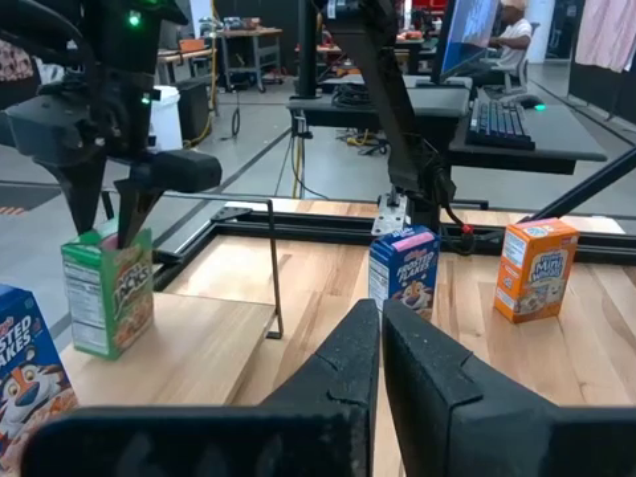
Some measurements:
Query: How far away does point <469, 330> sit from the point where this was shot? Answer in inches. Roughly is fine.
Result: ~20 in
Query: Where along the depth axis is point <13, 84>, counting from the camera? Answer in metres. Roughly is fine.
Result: ~5.08 m
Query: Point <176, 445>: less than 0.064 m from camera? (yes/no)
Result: yes
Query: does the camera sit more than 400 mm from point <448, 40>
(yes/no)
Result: yes
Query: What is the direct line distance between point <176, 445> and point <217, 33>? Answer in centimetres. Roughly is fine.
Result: ~589 cm
